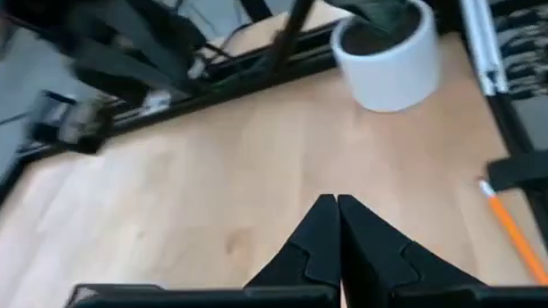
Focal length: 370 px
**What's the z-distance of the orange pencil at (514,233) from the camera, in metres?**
0.243 metres

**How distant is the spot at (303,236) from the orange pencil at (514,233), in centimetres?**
23.3 centimetres

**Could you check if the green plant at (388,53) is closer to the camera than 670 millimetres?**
yes

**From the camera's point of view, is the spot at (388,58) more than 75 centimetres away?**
no

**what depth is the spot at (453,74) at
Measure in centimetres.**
35.1 centimetres

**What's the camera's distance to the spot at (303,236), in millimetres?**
78 millimetres

